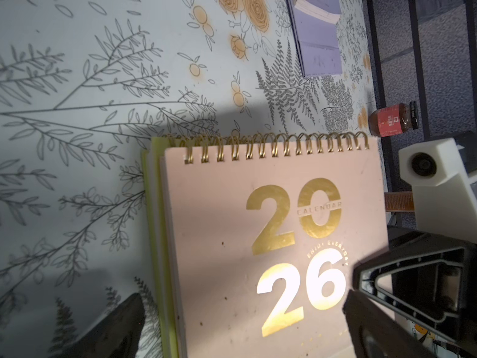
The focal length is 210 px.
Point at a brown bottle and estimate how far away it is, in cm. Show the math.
Location: (393, 119)
Edges: (390, 106), (397, 134)
Apparent size = sqrt((397 - 390)**2 + (134 - 106)**2) = 29 px
Actual size ~ 6.0 cm
Depth = focal length * actual size / apparent size = 210 * 6.0 / 29 = 43.4 cm
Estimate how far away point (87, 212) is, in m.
0.097
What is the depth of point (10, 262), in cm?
7.9
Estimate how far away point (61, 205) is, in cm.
9.1
